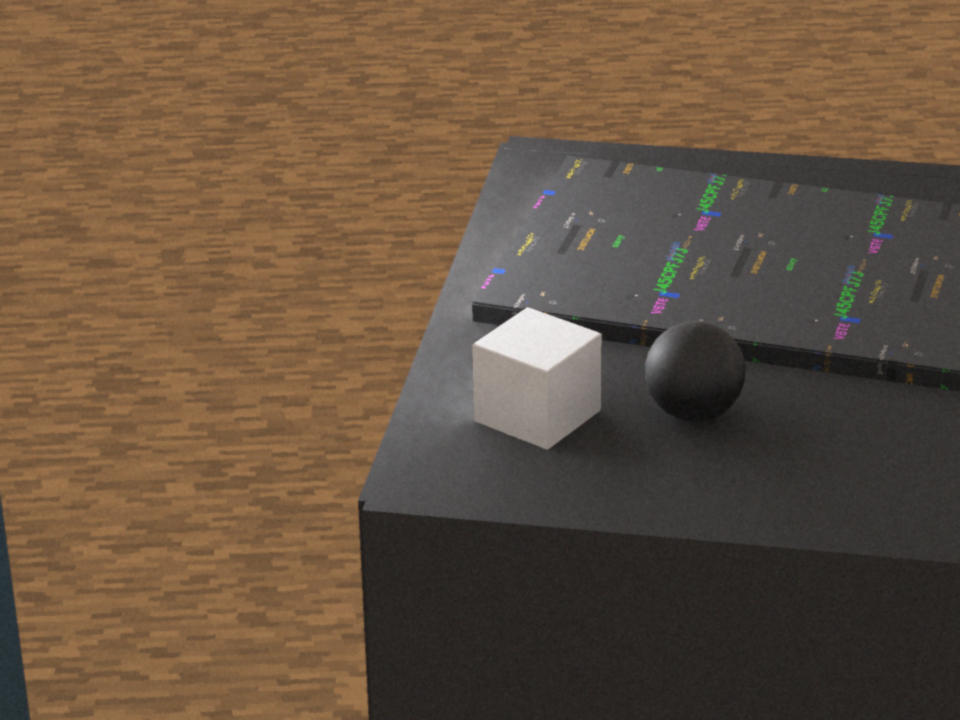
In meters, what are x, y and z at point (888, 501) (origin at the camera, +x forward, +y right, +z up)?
(1.064, 0.167, -0.058)

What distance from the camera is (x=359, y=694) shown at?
122.20 inches

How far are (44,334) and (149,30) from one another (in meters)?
1.12

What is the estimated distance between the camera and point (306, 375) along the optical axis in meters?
3.74

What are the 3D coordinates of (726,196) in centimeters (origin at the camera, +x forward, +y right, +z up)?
(127.9, 12.1, 8.0)

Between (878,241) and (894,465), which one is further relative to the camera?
(878,241)

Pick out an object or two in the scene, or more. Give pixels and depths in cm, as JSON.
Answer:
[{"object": "ball", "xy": [695, 371], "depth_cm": 109.2}]

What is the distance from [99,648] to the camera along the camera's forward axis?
3.19 m

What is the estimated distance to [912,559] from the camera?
102.8 centimetres

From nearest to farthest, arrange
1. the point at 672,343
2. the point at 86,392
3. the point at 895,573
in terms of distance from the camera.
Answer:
1. the point at 895,573
2. the point at 672,343
3. the point at 86,392

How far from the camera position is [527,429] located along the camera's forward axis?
1104mm

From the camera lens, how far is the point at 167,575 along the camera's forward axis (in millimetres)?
3321

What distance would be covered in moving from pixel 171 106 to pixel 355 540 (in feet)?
4.54

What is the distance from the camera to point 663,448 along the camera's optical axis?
1102mm

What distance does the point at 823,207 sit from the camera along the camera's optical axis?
4.156 ft

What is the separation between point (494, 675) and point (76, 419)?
2.62 metres

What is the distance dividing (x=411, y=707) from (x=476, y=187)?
316.0cm
